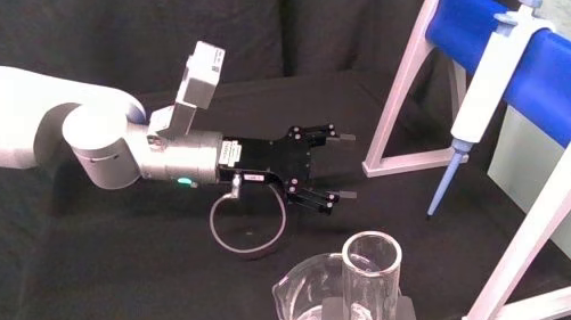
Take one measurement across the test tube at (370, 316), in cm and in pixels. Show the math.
True size ≈ 1.5 cm
Endpoints: (344, 316), (394, 316)
Size in pixels = 394 − 344 = 50 px
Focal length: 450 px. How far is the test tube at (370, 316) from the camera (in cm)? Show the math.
Depth = focal length × true size / size in pixels = 450 × 1.5 / 50 = 13.5 cm
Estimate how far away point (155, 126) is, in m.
0.44
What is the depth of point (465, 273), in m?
0.53
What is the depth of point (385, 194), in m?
0.63
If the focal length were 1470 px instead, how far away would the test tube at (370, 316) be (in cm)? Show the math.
Depth = focal length × true size / size in pixels = 1470 × 1.5 / 50 = 44.1 cm
